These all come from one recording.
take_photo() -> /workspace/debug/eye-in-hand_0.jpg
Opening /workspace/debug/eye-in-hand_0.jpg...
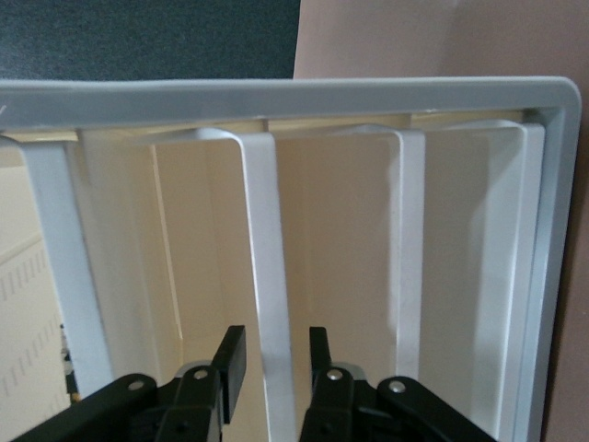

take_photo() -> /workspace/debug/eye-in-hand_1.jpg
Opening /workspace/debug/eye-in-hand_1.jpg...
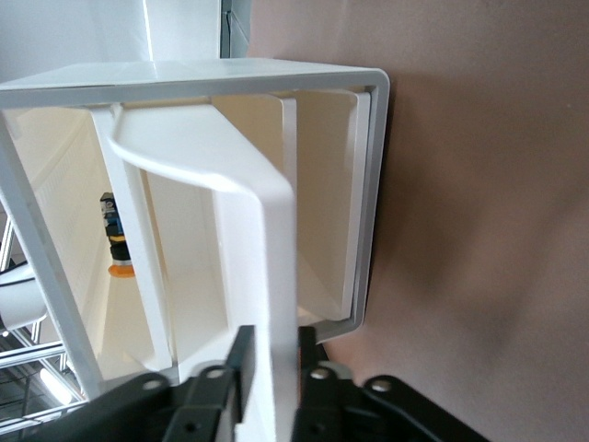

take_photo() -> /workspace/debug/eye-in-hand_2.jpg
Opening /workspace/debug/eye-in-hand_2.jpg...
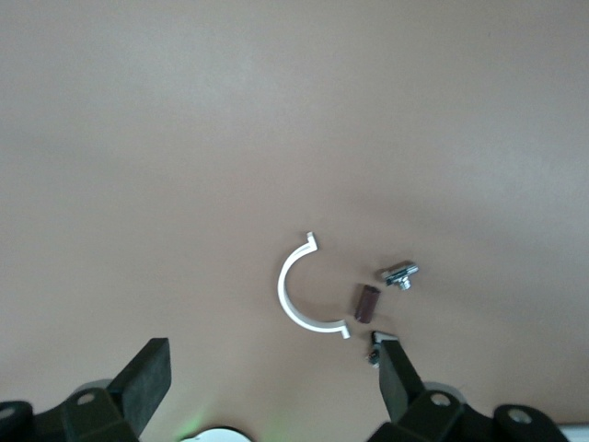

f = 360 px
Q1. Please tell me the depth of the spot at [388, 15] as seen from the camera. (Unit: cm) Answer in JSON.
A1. {"result_cm": 52.7}

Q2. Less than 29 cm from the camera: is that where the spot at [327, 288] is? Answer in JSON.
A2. {"result": false}

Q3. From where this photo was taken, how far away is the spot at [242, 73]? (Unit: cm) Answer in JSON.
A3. {"result_cm": 55.8}

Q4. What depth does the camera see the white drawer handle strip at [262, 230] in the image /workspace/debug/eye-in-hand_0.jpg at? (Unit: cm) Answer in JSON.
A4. {"result_cm": 12.8}

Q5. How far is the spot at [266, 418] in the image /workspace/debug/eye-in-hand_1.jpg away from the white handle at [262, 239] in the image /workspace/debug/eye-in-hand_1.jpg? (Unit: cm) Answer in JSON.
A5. {"result_cm": 8.9}

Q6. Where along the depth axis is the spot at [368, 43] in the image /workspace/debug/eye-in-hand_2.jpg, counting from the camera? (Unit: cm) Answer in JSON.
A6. {"result_cm": 53.8}

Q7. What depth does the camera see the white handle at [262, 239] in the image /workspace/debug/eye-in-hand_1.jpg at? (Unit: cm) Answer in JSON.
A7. {"result_cm": 13.2}

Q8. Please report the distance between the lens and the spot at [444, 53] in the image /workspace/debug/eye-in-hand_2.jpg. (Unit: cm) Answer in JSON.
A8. {"result_cm": 53.4}

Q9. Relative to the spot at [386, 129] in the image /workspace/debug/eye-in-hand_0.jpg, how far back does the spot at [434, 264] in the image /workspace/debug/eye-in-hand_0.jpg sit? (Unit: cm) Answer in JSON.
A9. {"result_cm": 10.0}

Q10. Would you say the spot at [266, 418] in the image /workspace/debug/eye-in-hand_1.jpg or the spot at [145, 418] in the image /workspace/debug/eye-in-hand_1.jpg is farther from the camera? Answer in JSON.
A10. {"result": "spot at [266, 418] in the image /workspace/debug/eye-in-hand_1.jpg"}

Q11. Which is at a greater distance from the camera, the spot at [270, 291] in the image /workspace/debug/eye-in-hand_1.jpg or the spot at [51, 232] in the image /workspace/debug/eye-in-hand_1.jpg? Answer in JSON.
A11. {"result": "spot at [51, 232] in the image /workspace/debug/eye-in-hand_1.jpg"}

